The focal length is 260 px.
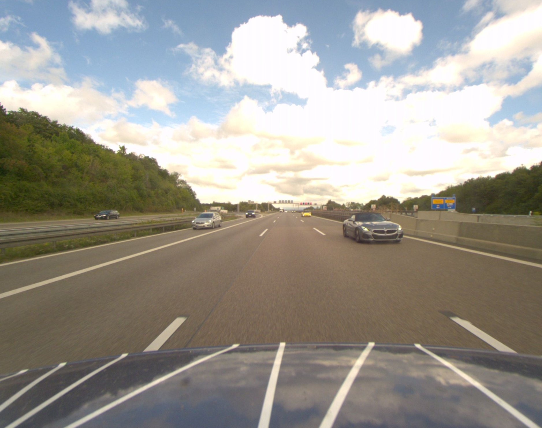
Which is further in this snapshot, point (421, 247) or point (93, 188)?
point (93, 188)

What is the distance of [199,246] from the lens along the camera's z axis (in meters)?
12.4

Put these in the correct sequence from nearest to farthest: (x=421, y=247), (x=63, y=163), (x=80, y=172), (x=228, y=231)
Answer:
(x=421, y=247)
(x=228, y=231)
(x=63, y=163)
(x=80, y=172)

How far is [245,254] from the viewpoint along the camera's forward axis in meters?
9.73

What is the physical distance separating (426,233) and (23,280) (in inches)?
593

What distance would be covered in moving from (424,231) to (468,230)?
3.14m

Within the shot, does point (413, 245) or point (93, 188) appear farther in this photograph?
point (93, 188)

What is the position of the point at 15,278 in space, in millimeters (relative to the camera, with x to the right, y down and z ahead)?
(-6721, 1710, 7319)

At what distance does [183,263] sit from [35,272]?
4073 mm

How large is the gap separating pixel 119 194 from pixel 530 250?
6953 cm

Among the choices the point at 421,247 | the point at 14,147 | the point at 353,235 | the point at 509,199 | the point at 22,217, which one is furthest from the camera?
the point at 509,199

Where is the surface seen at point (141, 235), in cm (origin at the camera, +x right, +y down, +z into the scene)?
(-868, 148, 1828)

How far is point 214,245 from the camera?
12808mm

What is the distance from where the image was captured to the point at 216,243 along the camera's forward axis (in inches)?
533

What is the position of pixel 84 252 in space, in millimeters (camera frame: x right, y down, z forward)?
(-8058, 1662, 11880)

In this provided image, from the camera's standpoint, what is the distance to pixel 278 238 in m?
14.9

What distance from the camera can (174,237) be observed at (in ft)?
56.6

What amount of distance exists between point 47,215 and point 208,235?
119 feet

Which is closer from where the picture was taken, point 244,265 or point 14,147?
point 244,265

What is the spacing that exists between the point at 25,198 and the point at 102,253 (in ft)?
125

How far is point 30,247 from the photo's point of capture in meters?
10.2

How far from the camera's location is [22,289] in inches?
247

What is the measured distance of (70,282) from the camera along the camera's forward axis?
22.1 ft
